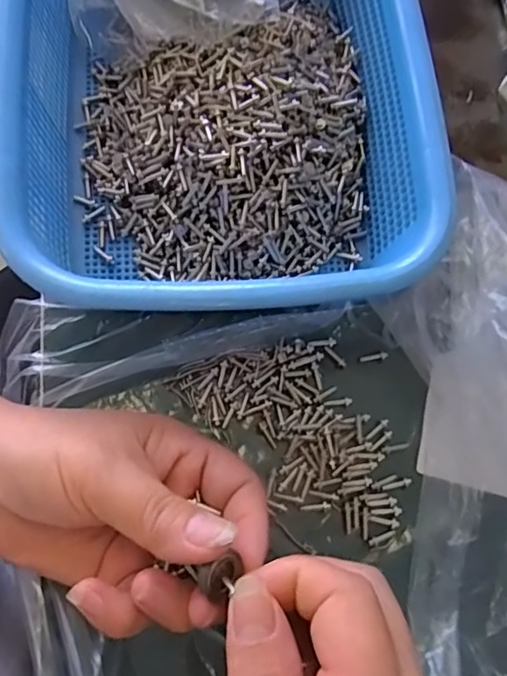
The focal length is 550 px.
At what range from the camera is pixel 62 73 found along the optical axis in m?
0.307

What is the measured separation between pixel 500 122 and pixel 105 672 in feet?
1.170

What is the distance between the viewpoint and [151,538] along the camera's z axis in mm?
203

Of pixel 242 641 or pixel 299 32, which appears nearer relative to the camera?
pixel 242 641

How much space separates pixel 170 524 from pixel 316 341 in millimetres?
133

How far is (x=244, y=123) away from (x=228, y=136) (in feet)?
0.037

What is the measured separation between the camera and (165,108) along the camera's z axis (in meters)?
0.294

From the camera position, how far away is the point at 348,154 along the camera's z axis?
312 millimetres

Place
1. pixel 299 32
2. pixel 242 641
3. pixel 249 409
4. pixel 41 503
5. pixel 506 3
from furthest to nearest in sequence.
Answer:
pixel 506 3 → pixel 299 32 → pixel 249 409 → pixel 41 503 → pixel 242 641

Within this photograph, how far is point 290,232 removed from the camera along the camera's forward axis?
296 mm

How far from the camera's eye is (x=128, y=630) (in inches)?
8.36

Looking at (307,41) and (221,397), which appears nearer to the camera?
(221,397)

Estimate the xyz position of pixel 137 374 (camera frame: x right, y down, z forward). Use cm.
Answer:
(-6.0, 1.8, 28.6)

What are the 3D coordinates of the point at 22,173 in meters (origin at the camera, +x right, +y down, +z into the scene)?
(-0.105, -0.075, 0.243)

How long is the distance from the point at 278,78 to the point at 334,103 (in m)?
0.037

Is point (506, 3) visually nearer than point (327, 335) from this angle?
No

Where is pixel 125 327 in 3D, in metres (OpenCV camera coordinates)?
(-0.068, -0.006, 0.289)

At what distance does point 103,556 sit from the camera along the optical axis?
0.240 metres

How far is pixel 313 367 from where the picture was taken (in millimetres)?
296

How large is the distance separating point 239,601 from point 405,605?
120mm

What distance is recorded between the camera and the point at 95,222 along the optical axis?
0.303 metres

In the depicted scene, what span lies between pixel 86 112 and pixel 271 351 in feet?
0.598

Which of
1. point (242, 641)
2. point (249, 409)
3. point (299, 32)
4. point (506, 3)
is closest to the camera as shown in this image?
point (242, 641)
